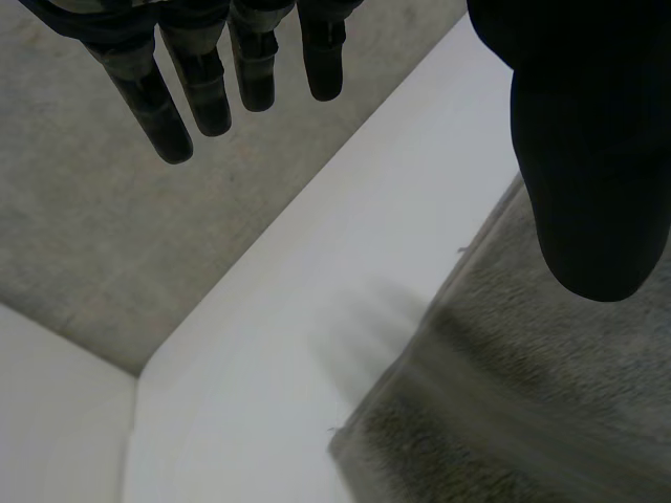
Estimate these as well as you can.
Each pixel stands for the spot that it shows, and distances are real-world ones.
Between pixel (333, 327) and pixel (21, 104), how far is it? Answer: Approximately 0.520 metres.
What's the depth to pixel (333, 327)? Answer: Approximately 0.380 metres.
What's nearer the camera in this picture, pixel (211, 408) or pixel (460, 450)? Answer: Pixel (460, 450).
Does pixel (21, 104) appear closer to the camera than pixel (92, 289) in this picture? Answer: Yes.
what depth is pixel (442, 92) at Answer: Approximately 0.565 metres.
